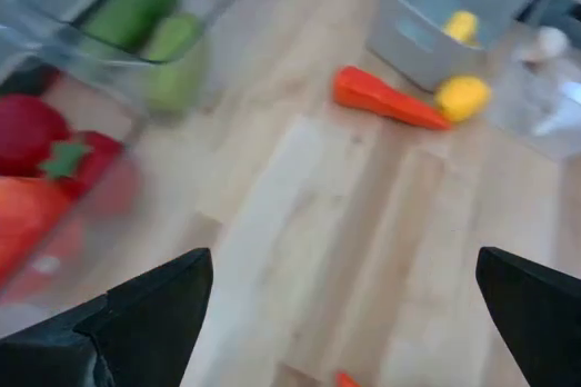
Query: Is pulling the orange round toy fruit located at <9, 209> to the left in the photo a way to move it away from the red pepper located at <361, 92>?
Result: Yes
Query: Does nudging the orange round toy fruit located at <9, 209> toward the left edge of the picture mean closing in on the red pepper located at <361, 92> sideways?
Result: No
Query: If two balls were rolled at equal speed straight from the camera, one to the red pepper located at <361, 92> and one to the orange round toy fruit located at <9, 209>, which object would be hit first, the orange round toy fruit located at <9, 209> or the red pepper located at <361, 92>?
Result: The orange round toy fruit
